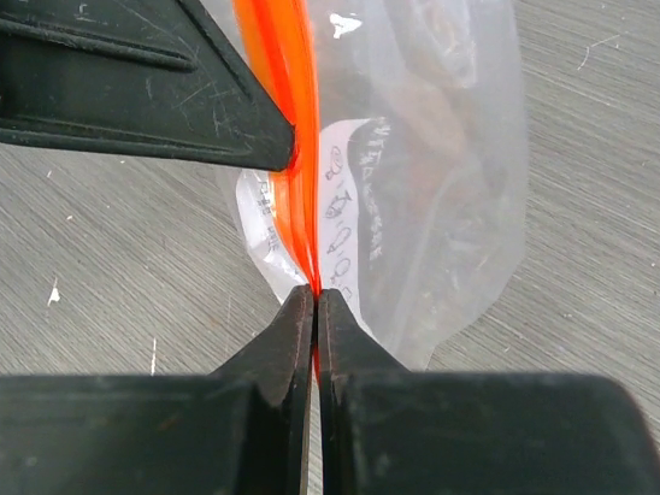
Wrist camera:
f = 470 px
Operator: Please tell me the depth of the surface at [544, 438] as seen from the camera. No need to be exact.
Robot: 3 centimeters.
Operator: The surface at [508, 334] farther than the surface at [219, 53] by? No need to be exact.
Robot: 20 centimeters.
Operator: More than 16 centimeters between the camera and the surface at [491, 160]? True or false?
Robot: True.
Operator: Say the depth of the surface at [108, 326]. No need to be exact.
Robot: 35 centimeters.
